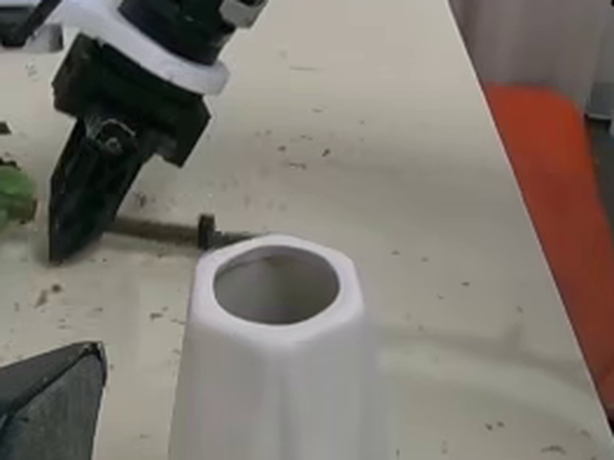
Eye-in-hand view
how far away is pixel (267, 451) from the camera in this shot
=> 8.2 inches
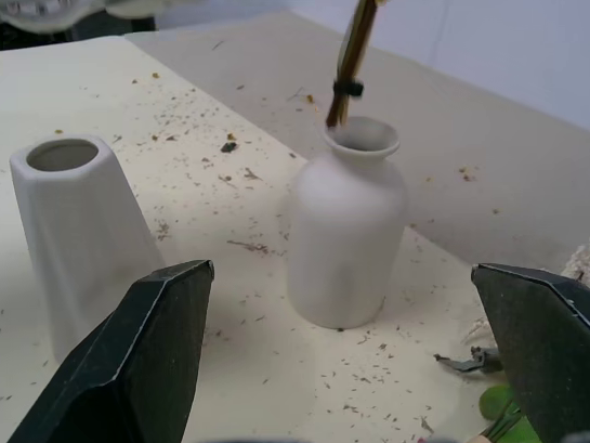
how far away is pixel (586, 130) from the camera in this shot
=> 23.7 inches
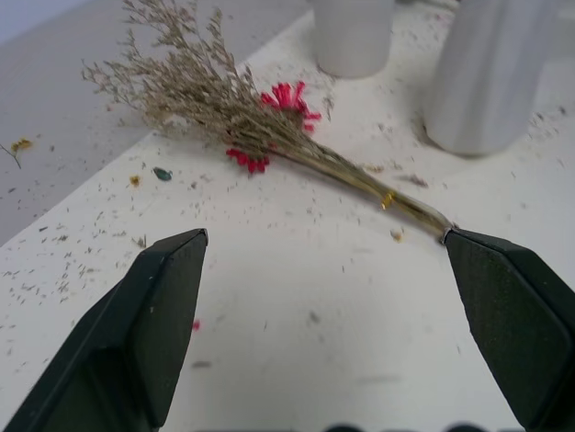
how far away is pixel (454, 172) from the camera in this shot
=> 10.9 inches
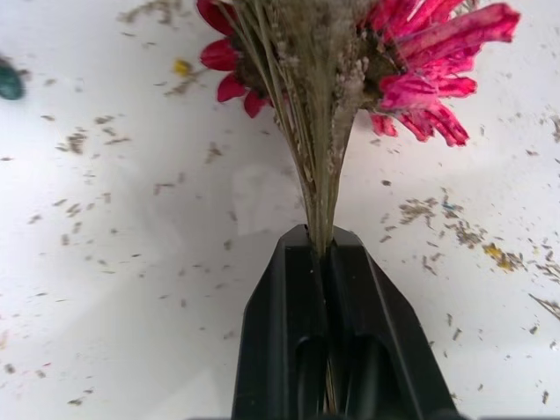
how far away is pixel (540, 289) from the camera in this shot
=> 4.9 inches
